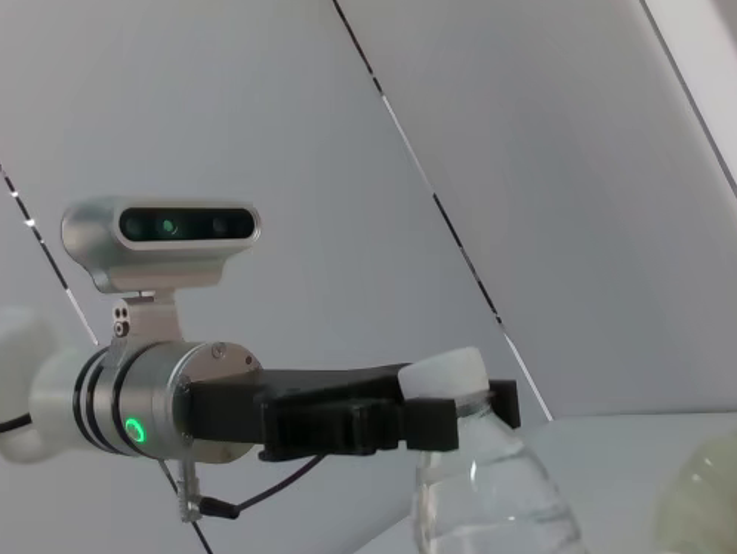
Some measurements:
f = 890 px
greater camera distance (the point at (699, 222), the point at (529, 286)) = The point at (529, 286).
point-to-point distance the point at (529, 286)–the point at (403, 132) = 0.24 metres.
farther one between the point at (631, 113) and the point at (403, 132) = The point at (403, 132).
the point at (188, 295) range from camera = 0.96 metres.
camera range to the point at (350, 267) = 1.02 metres.
lens-to-point at (375, 156) distance = 1.03 metres.
the point at (699, 222) to the point at (375, 156) straight line = 0.42 metres.
